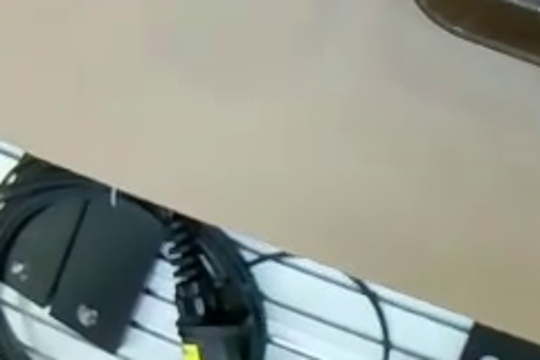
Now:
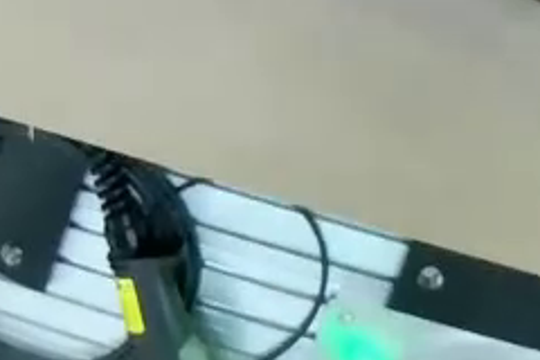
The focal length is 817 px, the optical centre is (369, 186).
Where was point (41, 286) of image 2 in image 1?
[113, 349]
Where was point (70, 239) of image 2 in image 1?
[144, 305]
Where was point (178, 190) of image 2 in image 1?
[249, 264]
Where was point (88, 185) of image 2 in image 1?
[164, 253]
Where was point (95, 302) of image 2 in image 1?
out of view
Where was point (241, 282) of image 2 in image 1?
out of view
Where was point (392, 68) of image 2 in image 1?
[438, 145]
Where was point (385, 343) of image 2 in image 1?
out of view
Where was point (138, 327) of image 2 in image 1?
out of view
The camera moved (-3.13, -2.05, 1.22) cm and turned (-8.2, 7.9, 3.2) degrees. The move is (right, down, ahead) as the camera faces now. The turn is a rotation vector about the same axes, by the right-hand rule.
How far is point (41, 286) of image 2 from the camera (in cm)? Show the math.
Match in image 1: (113, 349)
Lens distortion: too large to triangulate
Depth by eye ≈ 54.7 cm
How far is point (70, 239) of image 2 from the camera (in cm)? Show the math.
Match in image 1: (144, 305)
Lens distortion: too large to triangulate
Depth by eye ≈ 54.1 cm
